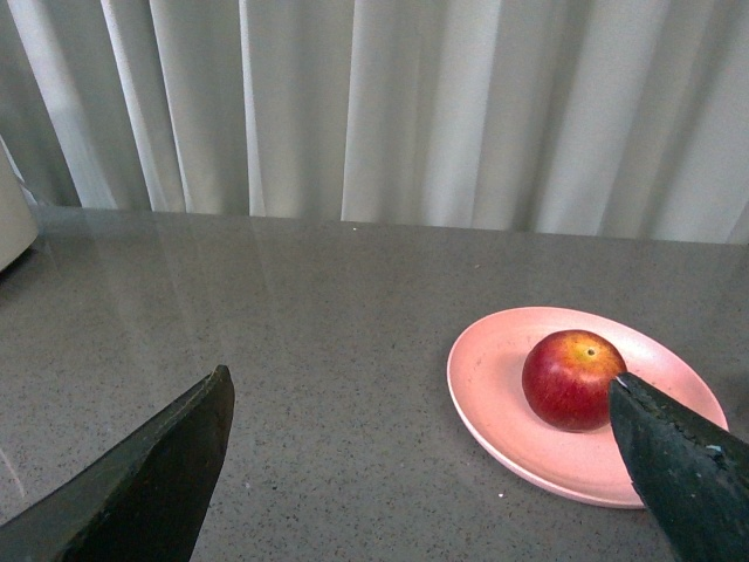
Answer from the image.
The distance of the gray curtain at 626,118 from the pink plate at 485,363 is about 41.0 centimeters.
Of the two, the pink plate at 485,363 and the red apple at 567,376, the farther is the pink plate.
